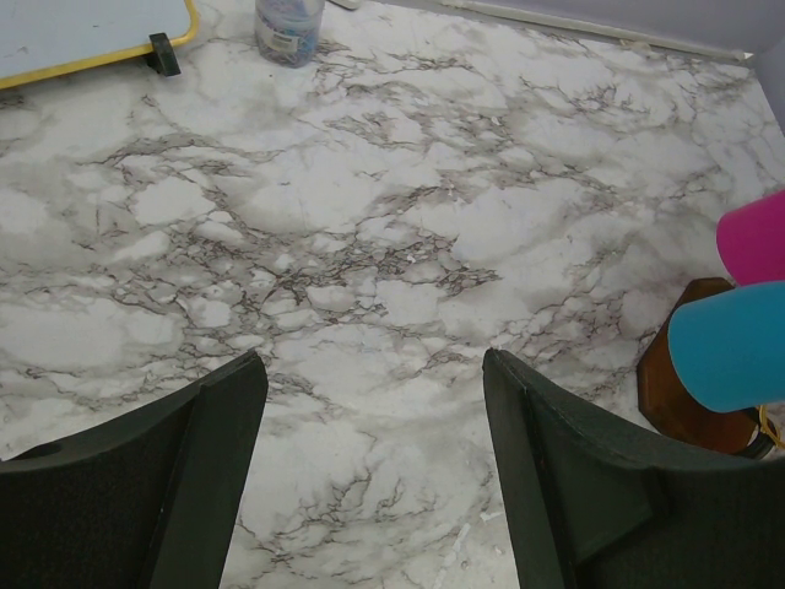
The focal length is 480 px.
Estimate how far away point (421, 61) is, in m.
0.513
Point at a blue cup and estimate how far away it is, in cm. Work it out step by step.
Pixel: (726, 338)
Edge pixels: (726, 292), (726, 411)
Size in pixels = 411 − 292 = 119 px
Actual size ≈ 8.3 cm
Depth = focal length × actual size ÷ size in pixels = 480 × 8.3 ÷ 119 = 33.5 cm
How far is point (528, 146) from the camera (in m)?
0.525
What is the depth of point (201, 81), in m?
0.418
